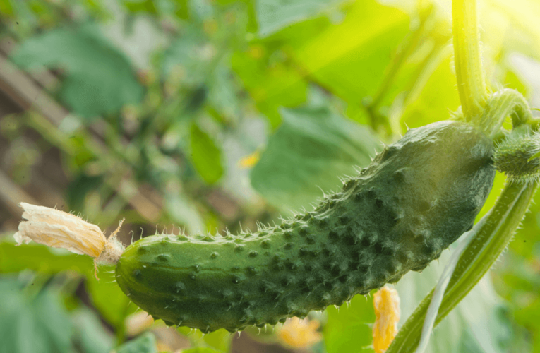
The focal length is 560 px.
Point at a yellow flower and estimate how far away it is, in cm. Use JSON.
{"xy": [67, 234], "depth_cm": 12.8}
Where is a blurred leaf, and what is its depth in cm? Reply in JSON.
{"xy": [84, 70], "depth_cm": 44.7}
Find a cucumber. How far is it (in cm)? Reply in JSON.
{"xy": [322, 239], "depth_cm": 14.1}
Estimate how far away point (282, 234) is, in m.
0.143
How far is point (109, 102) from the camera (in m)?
0.438
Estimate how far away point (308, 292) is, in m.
0.139
